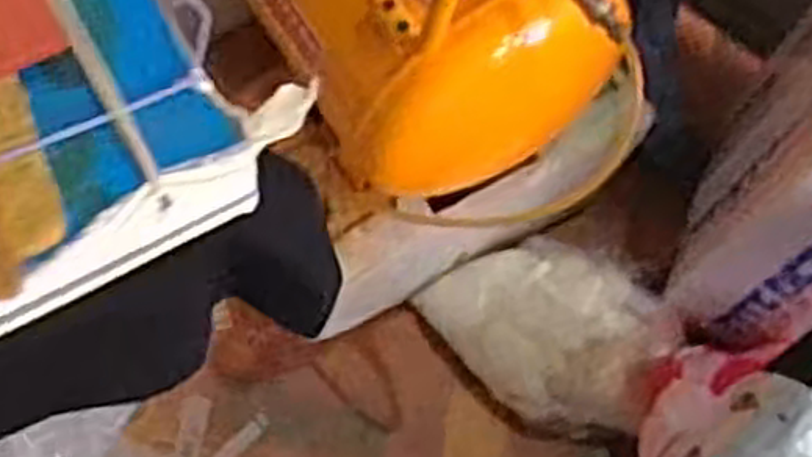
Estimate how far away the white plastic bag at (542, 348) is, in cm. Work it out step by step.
Endpoints: (450, 271), (635, 433)
Real size ≈ 30.4 cm
Apparent size = √((635 − 450)² + (433 − 271)²) = 246 px
Focal length ≈ 1110 px
Distance = focal length × real size / apparent size = 1110 × 30.4 / 246 = 137.2 cm
